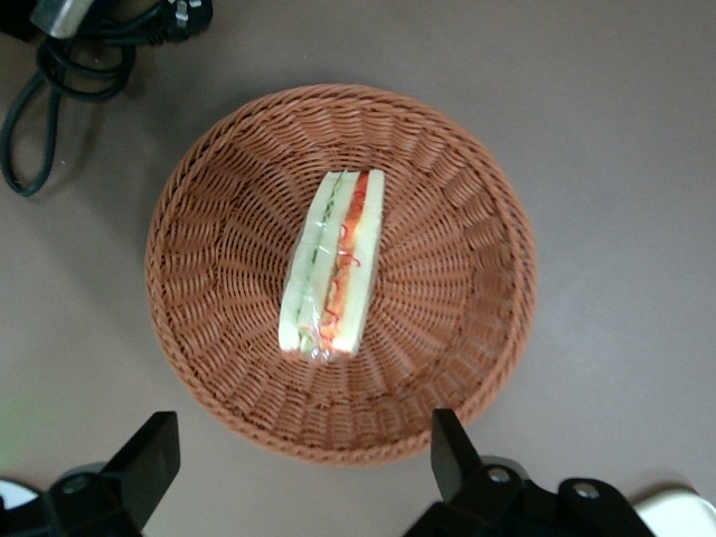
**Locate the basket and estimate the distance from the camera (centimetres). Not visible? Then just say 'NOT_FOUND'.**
<470, 337>, 36 cm

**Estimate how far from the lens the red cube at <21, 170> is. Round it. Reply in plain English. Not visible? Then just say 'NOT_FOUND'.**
NOT_FOUND

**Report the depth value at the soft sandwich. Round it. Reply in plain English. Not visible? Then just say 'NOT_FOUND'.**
Judging by eye, the soft sandwich is 28 cm from the camera.

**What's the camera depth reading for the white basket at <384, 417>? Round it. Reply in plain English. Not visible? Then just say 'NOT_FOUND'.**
NOT_FOUND

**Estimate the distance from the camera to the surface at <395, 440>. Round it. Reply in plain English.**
In this image, the depth of the surface at <395, 440> is roughly 35 cm.

